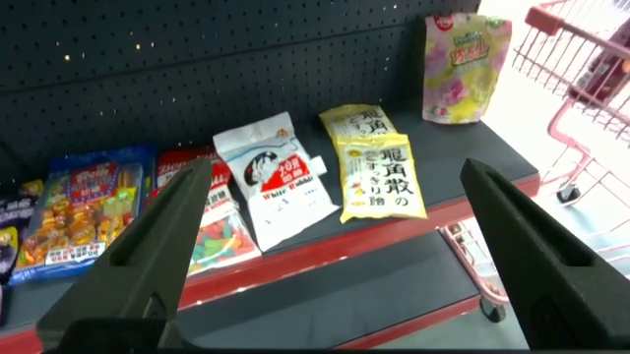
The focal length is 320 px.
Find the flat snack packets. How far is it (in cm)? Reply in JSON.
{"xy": [374, 172], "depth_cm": 54.6}
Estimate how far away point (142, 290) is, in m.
0.072
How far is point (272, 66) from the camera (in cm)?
58.2
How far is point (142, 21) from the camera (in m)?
0.469
